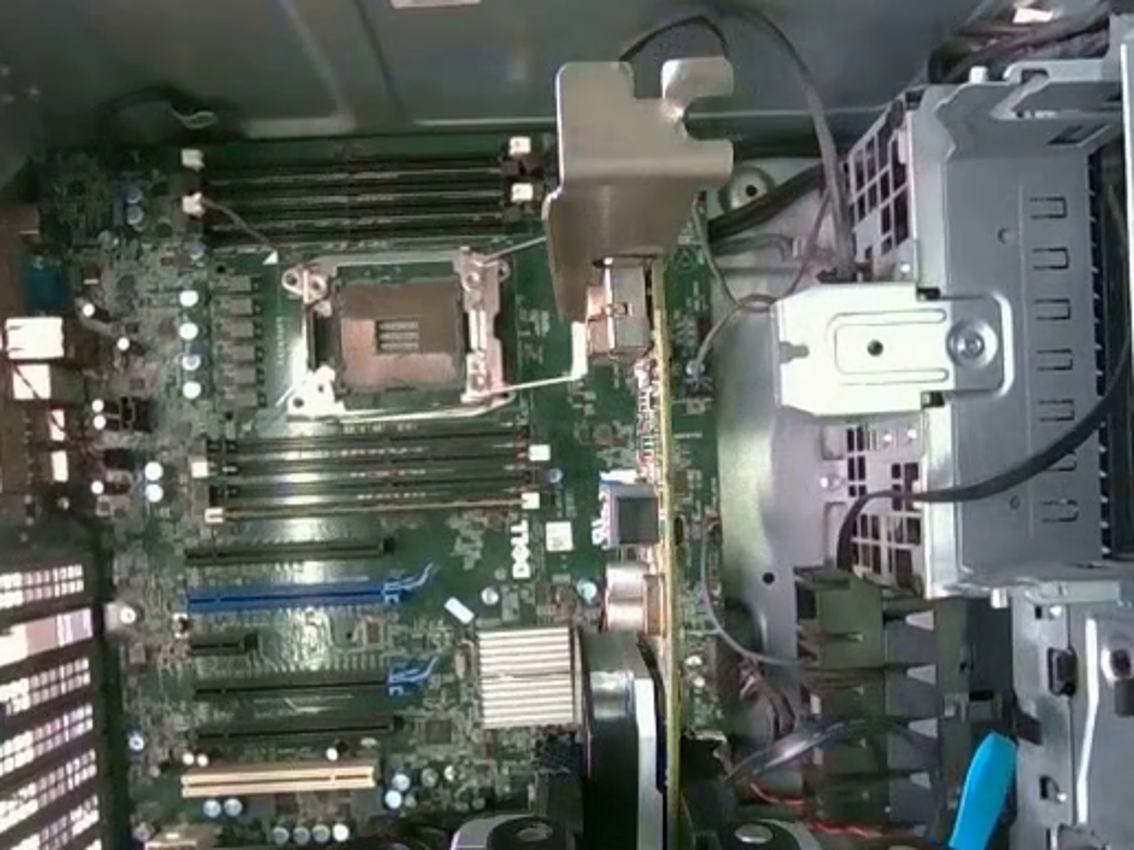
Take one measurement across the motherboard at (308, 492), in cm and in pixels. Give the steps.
Real size ≈ 29.4 cm
Edges: (68, 503), (717, 475)
Size in the image = √((717 - 68)² + (503 - 475)²) = 650 px
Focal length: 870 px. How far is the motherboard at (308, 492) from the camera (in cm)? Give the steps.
Distance = focal length × real size / size in the image = 870 × 29.4 / 650 = 39.4 cm
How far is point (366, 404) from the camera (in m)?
0.39
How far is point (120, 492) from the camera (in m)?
0.39
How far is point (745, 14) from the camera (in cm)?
30.2
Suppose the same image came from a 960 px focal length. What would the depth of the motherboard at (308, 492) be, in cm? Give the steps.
Distance = focal length × real size / size in the image = 960 × 29.4 / 650 = 43.4 cm
